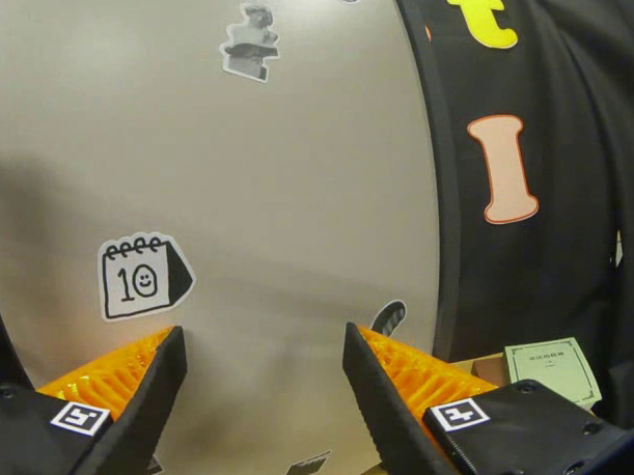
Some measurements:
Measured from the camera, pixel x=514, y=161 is 74.5 centimetres away.
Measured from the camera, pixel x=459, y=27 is 68.9 centimetres away.
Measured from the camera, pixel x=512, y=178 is 75.5 centimetres away.
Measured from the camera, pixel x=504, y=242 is 78.6 centimetres away.
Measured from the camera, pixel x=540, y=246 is 76.1 centimetres away.
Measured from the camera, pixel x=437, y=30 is 70.0 centimetres away.
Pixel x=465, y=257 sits 81.2 centimetres from the camera.
